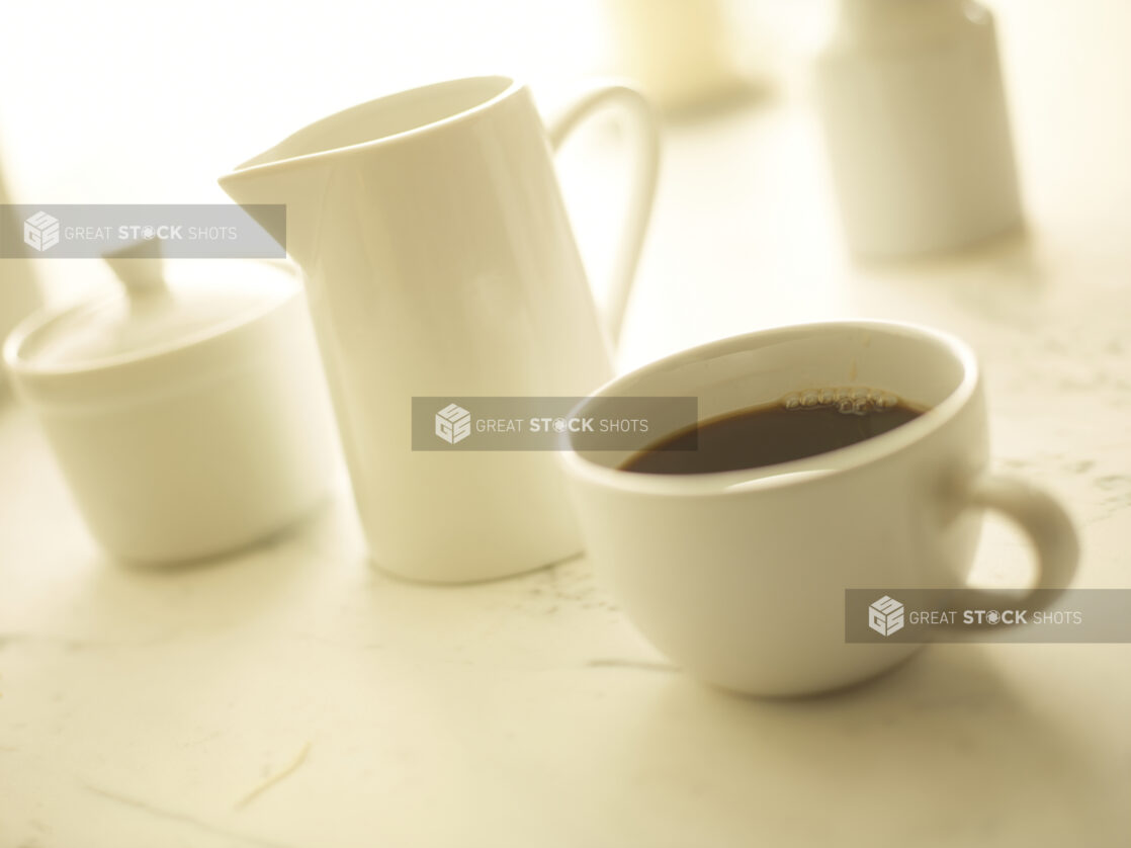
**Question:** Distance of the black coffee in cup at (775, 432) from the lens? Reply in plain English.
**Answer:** Roughly 15.9 inches from the viewpoint.

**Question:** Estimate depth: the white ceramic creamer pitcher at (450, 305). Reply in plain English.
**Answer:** About 17.5 inches from the camera.

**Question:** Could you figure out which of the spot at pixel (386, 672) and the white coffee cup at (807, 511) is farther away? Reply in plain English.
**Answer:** I think the spot at pixel (386, 672).

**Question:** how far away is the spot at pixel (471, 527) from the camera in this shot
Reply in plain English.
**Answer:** It's roughly 18.5 inches from the lens.

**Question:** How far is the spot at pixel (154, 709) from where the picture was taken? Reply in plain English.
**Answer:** 18.0 inches, roughly.

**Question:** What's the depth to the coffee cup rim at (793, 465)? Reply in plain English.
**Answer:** That's 14.2 inches.

